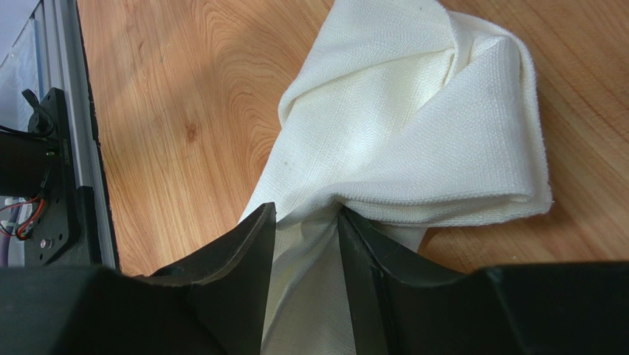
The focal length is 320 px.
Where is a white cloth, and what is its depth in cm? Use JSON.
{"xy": [409, 144], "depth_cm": 12.3}
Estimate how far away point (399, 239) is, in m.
0.14
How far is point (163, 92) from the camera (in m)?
0.27
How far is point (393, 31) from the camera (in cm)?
14.4
